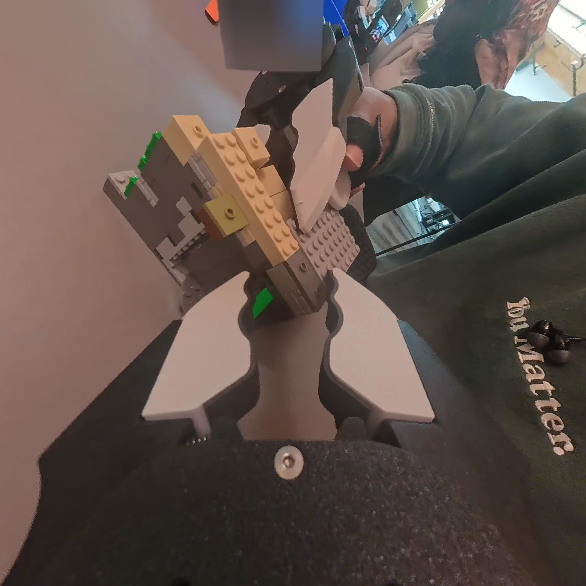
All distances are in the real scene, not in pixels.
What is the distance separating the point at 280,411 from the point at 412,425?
0.17 m

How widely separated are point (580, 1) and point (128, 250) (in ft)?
25.15

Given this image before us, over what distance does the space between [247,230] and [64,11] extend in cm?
22.6

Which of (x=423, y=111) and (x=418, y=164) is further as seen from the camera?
(x=418, y=164)

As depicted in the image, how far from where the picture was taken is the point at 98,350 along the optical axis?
13.6 cm

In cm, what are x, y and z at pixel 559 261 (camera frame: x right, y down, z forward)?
(23.6, -2.8, 21.8)

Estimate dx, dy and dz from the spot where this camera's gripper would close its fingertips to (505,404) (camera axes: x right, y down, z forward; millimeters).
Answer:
(177, 101, 60)

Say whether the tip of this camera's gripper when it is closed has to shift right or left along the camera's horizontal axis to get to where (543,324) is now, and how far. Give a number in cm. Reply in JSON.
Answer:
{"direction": "right", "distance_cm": 20.7}

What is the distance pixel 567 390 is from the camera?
183 millimetres

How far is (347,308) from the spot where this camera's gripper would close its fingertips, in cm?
5.2

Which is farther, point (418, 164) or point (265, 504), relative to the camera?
point (418, 164)

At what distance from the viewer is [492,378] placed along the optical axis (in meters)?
0.22

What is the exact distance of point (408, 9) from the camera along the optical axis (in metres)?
3.61

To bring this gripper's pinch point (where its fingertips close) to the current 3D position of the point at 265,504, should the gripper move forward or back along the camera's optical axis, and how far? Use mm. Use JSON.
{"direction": "back", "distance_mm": 100}

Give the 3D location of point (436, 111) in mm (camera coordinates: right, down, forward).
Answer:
(159, -201, 273)

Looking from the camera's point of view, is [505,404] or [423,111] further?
[423,111]

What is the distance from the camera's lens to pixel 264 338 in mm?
224

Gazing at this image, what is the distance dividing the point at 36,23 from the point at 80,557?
0.925 feet

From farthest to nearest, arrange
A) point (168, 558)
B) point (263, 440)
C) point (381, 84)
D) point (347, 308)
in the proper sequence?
point (381, 84)
point (263, 440)
point (347, 308)
point (168, 558)

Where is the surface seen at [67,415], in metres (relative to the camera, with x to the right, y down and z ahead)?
(-0.110, 0.060, 0.120)

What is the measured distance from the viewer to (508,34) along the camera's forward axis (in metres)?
0.62

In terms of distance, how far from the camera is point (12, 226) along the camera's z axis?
0.12m

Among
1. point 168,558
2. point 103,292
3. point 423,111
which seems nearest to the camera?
point 168,558

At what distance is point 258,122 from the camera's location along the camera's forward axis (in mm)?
181

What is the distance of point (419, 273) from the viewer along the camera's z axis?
30.6 centimetres

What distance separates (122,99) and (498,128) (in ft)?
1.31

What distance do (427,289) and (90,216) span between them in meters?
0.32
